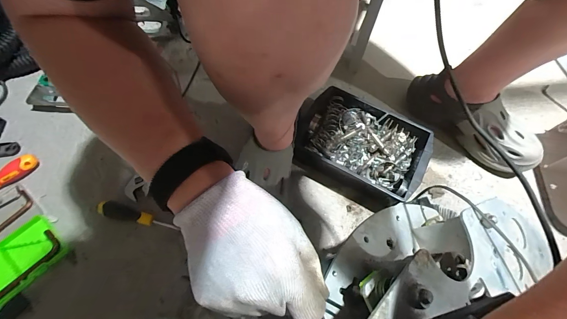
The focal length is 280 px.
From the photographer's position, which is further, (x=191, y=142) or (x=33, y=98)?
(x=33, y=98)

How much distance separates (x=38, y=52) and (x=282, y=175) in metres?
0.361

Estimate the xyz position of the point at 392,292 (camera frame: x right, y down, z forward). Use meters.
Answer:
(0.084, 0.103, 0.212)

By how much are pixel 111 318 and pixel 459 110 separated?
0.756 meters

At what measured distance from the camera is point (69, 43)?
23.9 centimetres

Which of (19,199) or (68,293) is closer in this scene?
(68,293)

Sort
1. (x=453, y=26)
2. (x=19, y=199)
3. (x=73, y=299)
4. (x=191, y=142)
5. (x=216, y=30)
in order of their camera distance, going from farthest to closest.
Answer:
(x=453, y=26) > (x=19, y=199) > (x=73, y=299) > (x=191, y=142) > (x=216, y=30)

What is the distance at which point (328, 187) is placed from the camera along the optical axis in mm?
591

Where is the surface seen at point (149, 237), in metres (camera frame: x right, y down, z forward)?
(-0.260, 0.151, 0.539)

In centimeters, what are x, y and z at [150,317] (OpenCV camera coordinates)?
(-22.5, 26.9, 47.1)

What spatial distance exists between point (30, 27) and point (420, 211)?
47.4cm

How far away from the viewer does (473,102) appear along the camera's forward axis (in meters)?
0.556

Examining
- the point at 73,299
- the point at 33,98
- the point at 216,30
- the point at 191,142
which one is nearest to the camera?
the point at 216,30

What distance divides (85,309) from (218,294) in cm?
43.0

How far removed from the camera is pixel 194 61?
0.749 m

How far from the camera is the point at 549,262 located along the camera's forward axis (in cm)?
37.7

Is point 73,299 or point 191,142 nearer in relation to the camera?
point 191,142

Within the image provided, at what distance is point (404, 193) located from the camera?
0.508 meters

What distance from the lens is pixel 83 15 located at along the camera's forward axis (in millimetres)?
234

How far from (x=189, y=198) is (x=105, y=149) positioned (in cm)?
48.0

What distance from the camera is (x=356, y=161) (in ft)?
1.826

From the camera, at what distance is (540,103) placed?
2.241 feet
